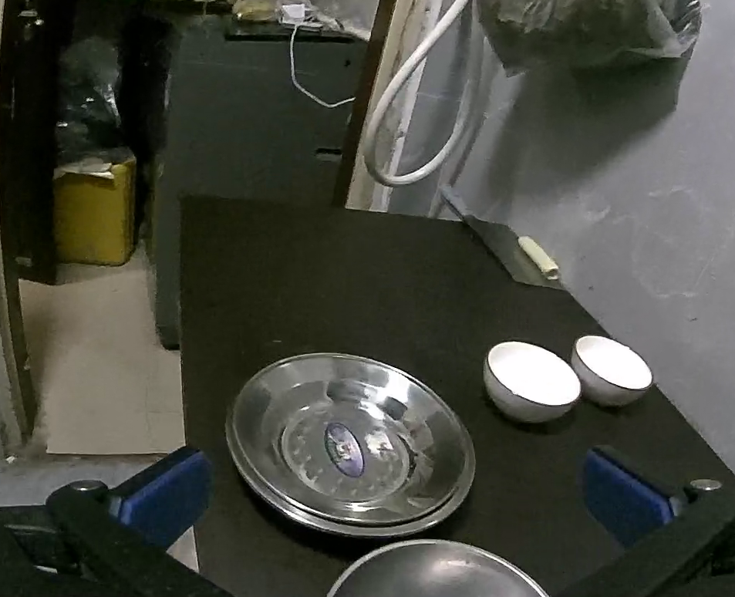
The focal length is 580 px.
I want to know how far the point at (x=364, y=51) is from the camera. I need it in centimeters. 128.3 centimeters from the camera.
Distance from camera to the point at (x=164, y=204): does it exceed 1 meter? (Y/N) Y
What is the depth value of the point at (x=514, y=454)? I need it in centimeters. 43.1 centimeters, roughly.
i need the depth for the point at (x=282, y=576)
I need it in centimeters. Depth: 29.8 centimeters.
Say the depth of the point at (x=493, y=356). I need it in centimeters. Its depth is about 48.3 centimeters.
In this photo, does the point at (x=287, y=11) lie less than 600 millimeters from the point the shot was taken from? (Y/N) N
